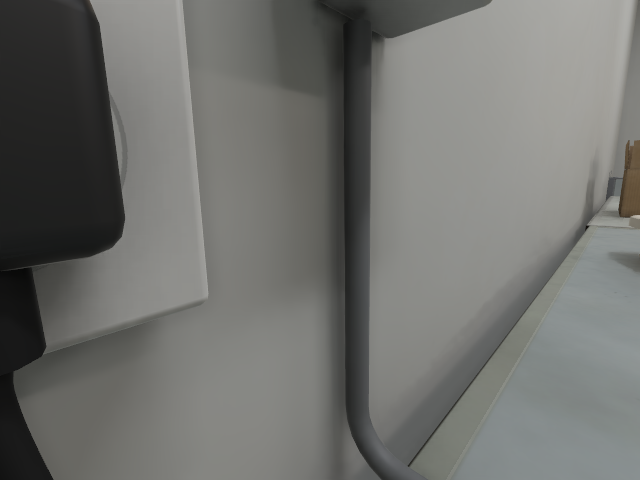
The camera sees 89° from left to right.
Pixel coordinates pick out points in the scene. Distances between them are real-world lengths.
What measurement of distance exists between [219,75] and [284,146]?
0.039 metres

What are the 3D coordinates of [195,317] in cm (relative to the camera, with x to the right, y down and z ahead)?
(-4.8, 3.0, 12.5)

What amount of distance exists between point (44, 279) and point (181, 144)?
0.130 feet

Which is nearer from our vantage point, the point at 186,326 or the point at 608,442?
the point at 186,326

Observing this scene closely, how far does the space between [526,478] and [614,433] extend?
8.5cm

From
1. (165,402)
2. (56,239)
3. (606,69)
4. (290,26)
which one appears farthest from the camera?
(606,69)

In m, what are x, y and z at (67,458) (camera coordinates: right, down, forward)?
(-0.077, 0.067, 0.099)

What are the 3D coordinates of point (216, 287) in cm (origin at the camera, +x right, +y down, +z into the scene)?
(-4.1, 1.9, 13.0)

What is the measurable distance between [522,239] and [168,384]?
1.851 feet

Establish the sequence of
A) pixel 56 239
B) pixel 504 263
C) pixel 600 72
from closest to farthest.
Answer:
1. pixel 56 239
2. pixel 504 263
3. pixel 600 72

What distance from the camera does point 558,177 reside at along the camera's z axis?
2.382 ft

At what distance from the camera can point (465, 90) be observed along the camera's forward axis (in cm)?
29.0

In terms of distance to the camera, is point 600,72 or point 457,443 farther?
point 600,72

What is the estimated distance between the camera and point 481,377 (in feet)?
0.916

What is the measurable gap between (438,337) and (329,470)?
160 millimetres

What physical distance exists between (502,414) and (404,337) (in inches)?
3.36

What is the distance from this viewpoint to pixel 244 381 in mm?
146

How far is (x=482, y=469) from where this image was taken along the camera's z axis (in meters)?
0.193

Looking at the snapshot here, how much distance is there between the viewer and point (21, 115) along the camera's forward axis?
4.0cm

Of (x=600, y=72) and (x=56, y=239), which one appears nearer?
(x=56, y=239)

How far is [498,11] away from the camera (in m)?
0.329

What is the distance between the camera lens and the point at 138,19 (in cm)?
6.9

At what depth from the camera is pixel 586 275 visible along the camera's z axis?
0.553 metres
